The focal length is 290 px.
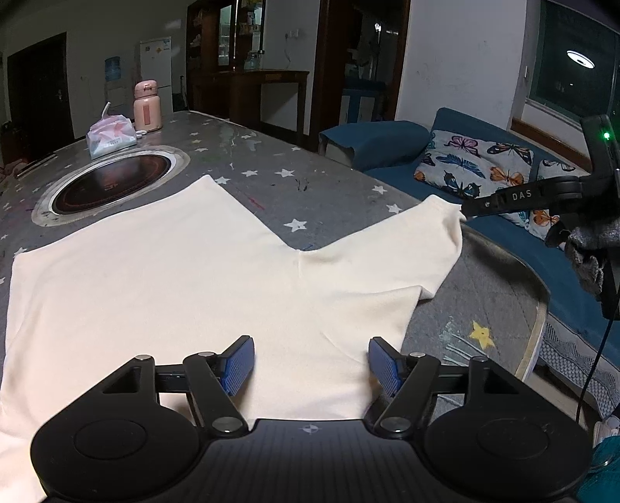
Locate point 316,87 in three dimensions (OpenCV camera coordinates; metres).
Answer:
(0.032, -1.592, 2.109)

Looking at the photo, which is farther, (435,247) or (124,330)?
(435,247)

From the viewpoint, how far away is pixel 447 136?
132.9 centimetres

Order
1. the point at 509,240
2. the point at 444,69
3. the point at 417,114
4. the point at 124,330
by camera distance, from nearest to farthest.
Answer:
1. the point at 124,330
2. the point at 509,240
3. the point at 444,69
4. the point at 417,114

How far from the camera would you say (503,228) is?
1018mm

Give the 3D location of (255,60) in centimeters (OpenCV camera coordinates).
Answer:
(-54.9, -203.4, 218.1)

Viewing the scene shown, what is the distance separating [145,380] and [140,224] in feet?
0.817

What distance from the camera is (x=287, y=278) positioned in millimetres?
214

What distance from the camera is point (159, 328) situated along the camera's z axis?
0.173m

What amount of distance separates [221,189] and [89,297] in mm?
195

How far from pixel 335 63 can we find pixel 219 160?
7.487ft

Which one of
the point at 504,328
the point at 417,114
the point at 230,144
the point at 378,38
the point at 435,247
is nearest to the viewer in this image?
the point at 504,328

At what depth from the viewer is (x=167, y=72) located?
3.048 m

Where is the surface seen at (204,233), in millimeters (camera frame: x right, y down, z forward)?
(-103, -37, 259)

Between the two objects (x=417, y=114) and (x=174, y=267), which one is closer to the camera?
(x=174, y=267)

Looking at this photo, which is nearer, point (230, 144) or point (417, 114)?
point (230, 144)

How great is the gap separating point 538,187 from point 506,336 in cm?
12.8

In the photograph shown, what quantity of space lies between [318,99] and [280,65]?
2.018 ft

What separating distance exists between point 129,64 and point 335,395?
4963 millimetres

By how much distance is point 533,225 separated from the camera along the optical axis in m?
1.050

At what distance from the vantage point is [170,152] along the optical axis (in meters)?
0.481

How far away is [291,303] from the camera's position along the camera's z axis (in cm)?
19.8

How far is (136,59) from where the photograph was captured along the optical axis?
109.29 inches
